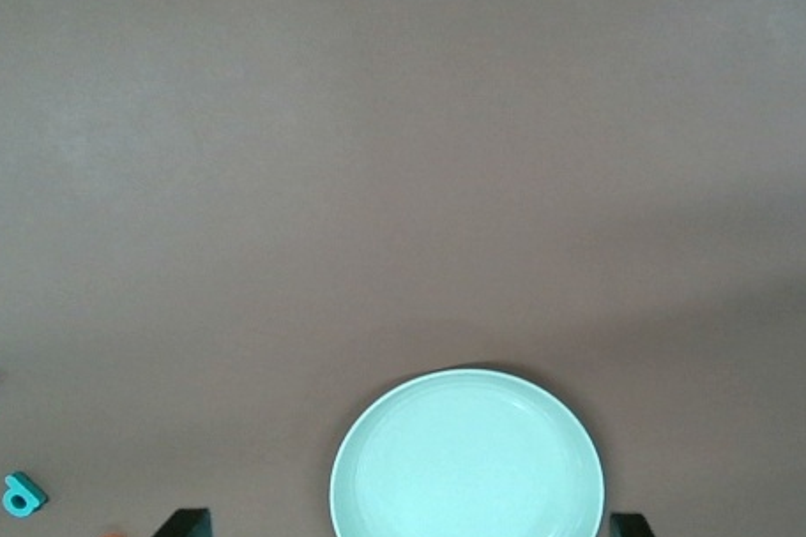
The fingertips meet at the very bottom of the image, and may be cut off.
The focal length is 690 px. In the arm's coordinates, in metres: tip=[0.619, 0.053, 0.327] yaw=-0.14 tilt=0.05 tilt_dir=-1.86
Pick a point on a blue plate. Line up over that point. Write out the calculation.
Blue plate: at (467, 493)
Where the gripper would land: (445, 288)
Gap right in the image ≈ 0.014 m
Gap up in the image ≈ -0.159 m
Image right, in the arm's axes = (cos(yaw), sin(yaw)) = (cos(-0.14), sin(-0.14)) = (0.990, -0.140)
Image up, in the arm's axes = (-sin(yaw), cos(yaw)) = (0.140, 0.990)
Move = gap right × image right + gap up × image up = 0.014 × (0.990, -0.140) + (-0.159) × (0.140, 0.990) = (-0.008, -0.159) m
Target = tip + move = (0.619, 0.053) + (-0.008, -0.159) = (0.611, -0.106) m
Distance to move = √((-0.008)² + (-0.159)²) = 0.159 m
Lined up before the move (within 0.02 m)? 0.159 ≥ 0.02, so no
